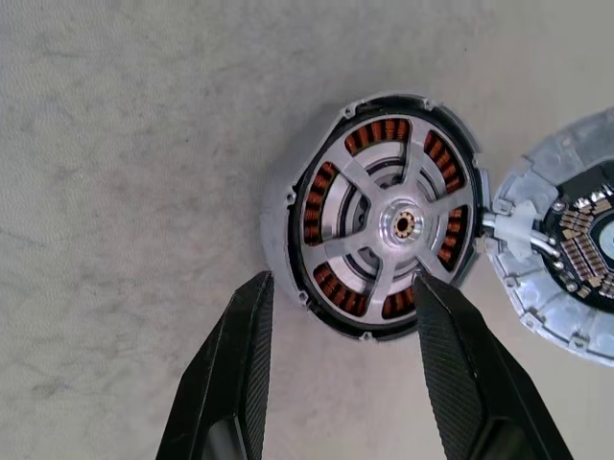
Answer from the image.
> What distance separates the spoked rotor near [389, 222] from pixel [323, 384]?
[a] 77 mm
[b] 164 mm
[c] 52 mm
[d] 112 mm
[a] 77 mm
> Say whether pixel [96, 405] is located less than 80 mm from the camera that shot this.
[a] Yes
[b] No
[b] No
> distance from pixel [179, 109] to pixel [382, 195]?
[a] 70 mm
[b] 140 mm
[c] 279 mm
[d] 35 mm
[a] 70 mm
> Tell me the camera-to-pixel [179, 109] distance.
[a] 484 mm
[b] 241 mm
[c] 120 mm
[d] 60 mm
[c] 120 mm
